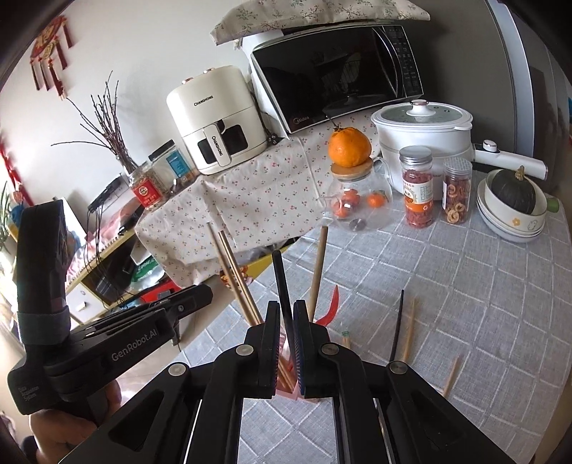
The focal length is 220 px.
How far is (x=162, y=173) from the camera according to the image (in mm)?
557

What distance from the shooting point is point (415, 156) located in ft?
0.927

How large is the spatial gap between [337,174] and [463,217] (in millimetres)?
264

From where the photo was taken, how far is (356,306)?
1.047ft

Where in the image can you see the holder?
[286,391]

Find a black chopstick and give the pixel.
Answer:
(281, 282)

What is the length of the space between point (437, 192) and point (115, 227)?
969 millimetres

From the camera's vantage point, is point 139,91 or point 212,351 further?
point 139,91

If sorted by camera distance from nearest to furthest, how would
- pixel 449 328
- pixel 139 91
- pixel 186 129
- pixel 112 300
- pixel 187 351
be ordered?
pixel 449 328
pixel 187 351
pixel 186 129
pixel 139 91
pixel 112 300

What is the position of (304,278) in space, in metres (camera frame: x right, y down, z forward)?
(0.031, 0.050, 0.397)

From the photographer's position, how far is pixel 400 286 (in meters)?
0.308

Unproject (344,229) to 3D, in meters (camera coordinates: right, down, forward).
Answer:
(0.118, -0.046, 0.447)

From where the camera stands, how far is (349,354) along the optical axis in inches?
3.05

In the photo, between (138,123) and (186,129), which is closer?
(186,129)

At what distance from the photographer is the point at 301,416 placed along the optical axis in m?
0.230

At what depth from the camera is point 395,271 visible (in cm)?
33.0

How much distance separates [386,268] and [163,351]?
2.861 feet

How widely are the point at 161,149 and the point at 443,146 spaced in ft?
2.304

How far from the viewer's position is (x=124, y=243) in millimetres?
781
